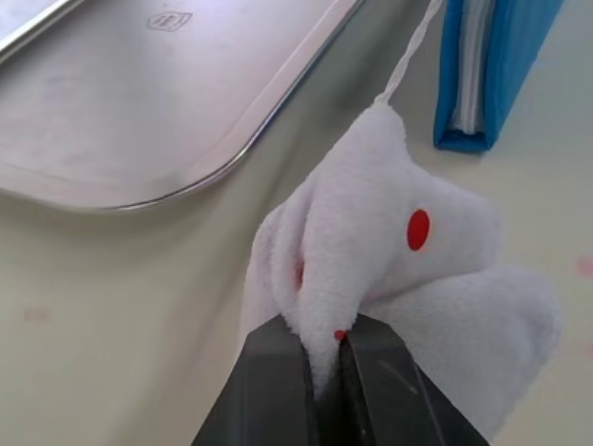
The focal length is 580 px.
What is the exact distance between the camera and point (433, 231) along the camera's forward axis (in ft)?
0.33

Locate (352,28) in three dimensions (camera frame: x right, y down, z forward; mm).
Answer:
(26, -91, 280)

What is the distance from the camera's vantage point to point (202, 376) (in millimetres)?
153

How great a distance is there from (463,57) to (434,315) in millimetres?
121

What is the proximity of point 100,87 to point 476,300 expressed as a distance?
0.24 metres

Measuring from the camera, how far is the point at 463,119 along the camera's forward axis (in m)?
0.20

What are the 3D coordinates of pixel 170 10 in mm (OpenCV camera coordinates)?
(-73, -122, 336)

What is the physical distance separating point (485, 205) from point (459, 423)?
5.2cm

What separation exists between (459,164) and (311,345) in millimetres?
141

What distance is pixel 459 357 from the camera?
9.7cm

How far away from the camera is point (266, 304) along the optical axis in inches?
3.62

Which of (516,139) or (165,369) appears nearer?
(165,369)

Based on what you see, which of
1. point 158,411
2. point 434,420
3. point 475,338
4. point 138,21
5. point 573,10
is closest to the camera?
point 434,420

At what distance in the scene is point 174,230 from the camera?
195 mm

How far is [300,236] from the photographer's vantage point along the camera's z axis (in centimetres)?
9.6

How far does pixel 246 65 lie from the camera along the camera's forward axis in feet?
0.92

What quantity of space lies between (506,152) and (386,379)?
15.5cm

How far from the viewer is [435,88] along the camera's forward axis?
0.24 m

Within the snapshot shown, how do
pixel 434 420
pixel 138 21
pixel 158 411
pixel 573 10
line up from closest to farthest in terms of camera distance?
1. pixel 434 420
2. pixel 158 411
3. pixel 573 10
4. pixel 138 21

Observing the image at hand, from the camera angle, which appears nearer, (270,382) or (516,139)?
(270,382)

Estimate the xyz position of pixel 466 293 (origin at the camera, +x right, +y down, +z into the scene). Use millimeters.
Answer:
(30, 12, 101)
